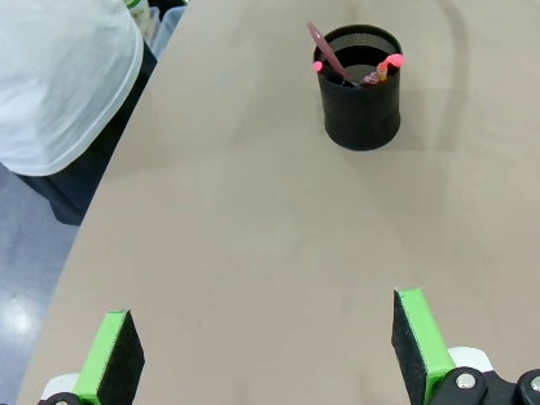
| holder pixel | column 360, row 109 |
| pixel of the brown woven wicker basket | No brown woven wicker basket visible |
